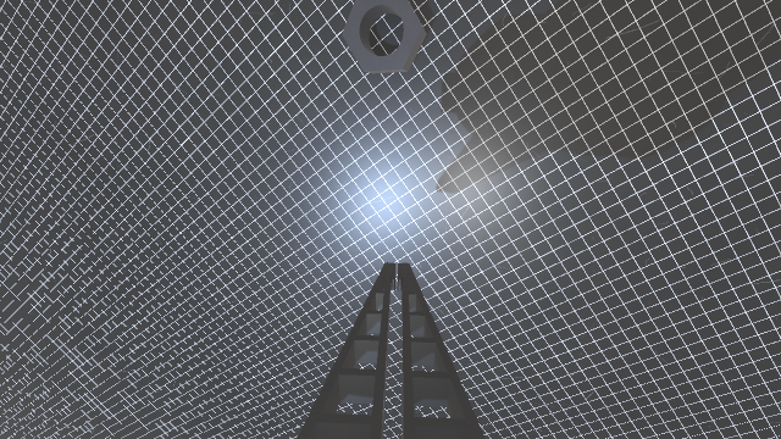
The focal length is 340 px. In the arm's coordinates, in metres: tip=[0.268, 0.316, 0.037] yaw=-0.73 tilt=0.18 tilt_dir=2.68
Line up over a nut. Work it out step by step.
Nut: at (361, 35)
Going straight down, the gripper lands at: (416, 218)
Gap right in the image ≈ -0.034 m
Gap up in the image ≈ 0.111 m
Image right, in the arm's axes = (cos(yaw), sin(yaw)) = (cos(-0.73), sin(-0.73)) = (0.745, -0.667)
Image up, in the arm's axes = (-sin(yaw), cos(yaw)) = (0.667, 0.745)
Move = gap right · image right + gap up · image up = -0.034 · (0.745, -0.667) + 0.111 · (0.667, 0.745) = (0.049, 0.105) m
New position = tip + move = (0.268, 0.316) + (0.049, 0.105) = (0.317, 0.421) m
Distance to move = √(0.049² + 0.105²) = 0.116 m
Lined up to begin with (within 0.02 m)? 0.116 ≥ 0.02, so no
